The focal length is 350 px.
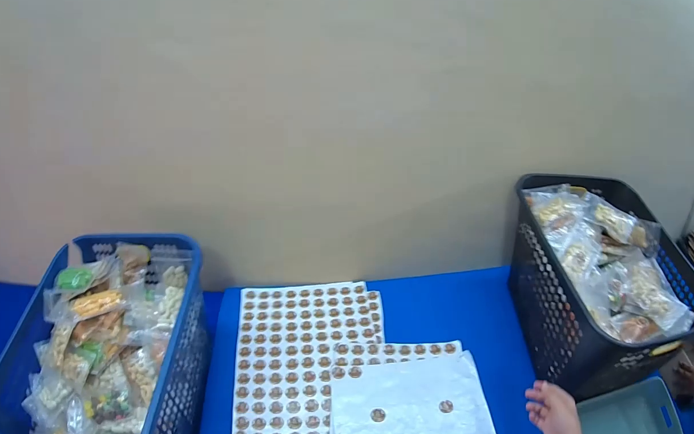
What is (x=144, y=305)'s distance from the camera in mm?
640

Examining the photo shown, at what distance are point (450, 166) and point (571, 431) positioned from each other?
25.72 inches

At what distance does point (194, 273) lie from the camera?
650 millimetres

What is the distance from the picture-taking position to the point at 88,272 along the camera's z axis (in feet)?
2.052

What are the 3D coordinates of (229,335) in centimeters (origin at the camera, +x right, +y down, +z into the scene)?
(-30.5, 30.6, 83.5)

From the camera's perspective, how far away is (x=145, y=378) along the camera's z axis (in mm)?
552

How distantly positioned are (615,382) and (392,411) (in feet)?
1.677

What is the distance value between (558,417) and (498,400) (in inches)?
14.60

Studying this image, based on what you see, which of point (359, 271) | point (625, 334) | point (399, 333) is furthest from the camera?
point (359, 271)

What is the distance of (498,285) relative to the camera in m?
0.977

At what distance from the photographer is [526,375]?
76.3cm

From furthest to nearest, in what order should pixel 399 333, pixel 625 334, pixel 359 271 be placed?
1. pixel 359 271
2. pixel 399 333
3. pixel 625 334

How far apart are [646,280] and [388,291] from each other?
2.366ft

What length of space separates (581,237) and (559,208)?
97 millimetres

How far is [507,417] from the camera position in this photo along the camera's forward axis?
64.9 centimetres

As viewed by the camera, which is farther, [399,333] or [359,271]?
[359,271]

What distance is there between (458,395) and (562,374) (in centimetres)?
24.8

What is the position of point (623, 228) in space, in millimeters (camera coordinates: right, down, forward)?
(726, 29, 706)

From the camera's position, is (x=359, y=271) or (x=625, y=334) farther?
(x=359, y=271)

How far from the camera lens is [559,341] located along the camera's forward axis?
59.0 cm

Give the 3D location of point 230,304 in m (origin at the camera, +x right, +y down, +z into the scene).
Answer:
(-0.325, 0.244, 0.924)

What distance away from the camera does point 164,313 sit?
65.3 cm
